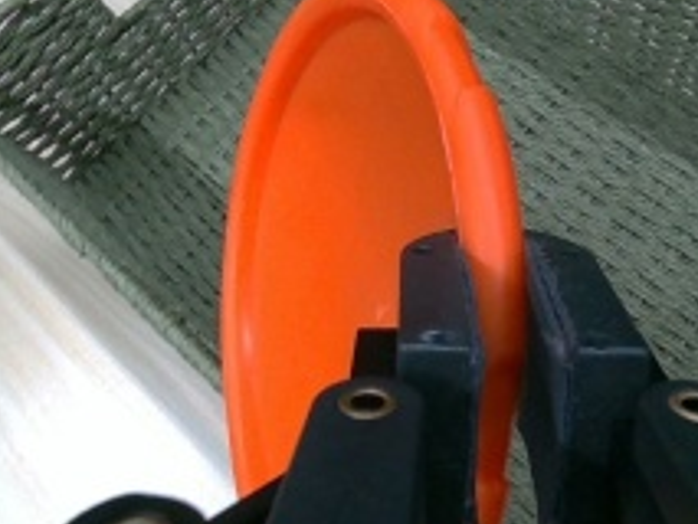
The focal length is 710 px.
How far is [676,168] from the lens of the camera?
350 mm

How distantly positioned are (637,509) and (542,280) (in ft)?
0.098

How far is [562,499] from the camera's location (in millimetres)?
76

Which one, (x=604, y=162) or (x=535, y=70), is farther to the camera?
(x=535, y=70)

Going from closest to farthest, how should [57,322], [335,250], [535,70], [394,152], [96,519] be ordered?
1. [96,519]
2. [394,152]
3. [335,250]
4. [535,70]
5. [57,322]

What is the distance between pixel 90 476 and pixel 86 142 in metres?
0.181

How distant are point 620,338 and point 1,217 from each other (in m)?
0.443

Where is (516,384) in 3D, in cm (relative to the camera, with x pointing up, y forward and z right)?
(-1.6, 9.0, 2.1)

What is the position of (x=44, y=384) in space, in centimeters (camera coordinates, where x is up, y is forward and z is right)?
(-6.6, 40.2, -16.2)

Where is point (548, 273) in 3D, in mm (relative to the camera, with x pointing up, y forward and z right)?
(-1, 89, 26)

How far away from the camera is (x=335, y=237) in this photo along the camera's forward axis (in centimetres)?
21.2

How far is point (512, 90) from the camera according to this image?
0.388m

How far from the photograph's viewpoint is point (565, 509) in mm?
77

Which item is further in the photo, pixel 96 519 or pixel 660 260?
pixel 660 260

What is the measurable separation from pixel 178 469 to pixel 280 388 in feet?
0.542

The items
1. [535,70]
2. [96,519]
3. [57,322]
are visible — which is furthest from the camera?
[57,322]

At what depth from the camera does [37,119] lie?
15.07 inches

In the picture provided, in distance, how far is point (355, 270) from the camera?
8.10 inches

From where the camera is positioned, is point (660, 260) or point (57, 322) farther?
point (57, 322)

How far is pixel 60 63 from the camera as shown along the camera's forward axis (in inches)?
14.57

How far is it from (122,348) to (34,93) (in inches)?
5.49

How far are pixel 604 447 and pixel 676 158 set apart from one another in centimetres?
32.0

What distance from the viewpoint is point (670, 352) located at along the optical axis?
32.3 cm
